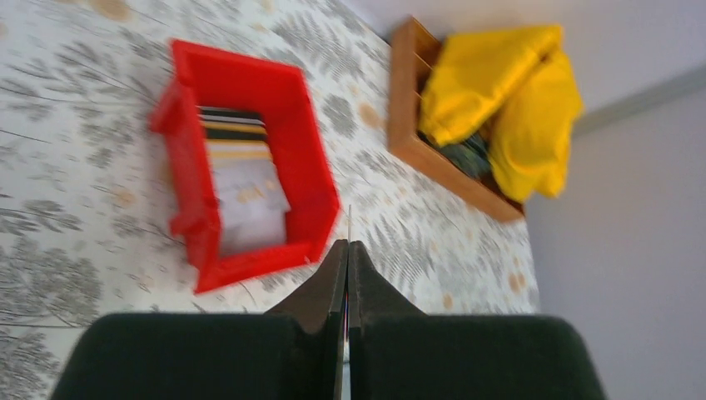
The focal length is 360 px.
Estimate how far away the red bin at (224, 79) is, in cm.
28.4
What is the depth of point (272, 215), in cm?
33.1
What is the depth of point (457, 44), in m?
0.610
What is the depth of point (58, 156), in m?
0.250
